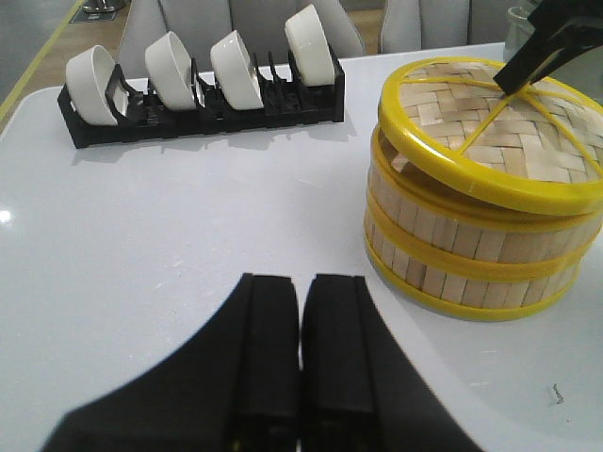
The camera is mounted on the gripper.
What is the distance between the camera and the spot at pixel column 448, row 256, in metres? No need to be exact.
0.40 m
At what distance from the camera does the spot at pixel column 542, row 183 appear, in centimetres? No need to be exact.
33 cm
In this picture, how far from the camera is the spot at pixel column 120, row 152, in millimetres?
674 mm
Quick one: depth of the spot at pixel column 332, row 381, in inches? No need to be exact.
3 in
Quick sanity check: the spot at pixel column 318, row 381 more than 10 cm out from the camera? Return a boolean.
False
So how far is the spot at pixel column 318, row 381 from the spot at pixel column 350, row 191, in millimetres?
517 mm
